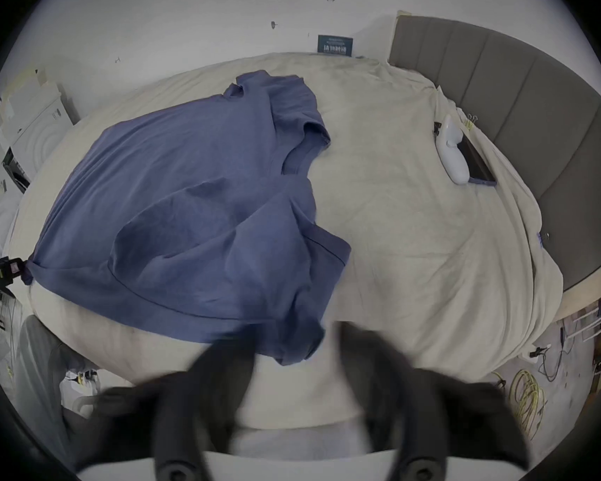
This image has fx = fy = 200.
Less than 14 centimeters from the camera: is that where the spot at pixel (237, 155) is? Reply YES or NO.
NO
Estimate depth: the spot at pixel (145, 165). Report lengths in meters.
Somewhere near 0.237 meters.
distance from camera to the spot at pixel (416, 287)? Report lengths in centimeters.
Maybe 16.1 centimeters.
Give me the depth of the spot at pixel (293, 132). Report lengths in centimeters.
Estimated at 25.1 centimeters.
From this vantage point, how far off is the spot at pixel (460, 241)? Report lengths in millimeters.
About 180 millimeters.
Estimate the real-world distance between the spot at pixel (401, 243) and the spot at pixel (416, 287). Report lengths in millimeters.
Estimated: 46 millimeters.
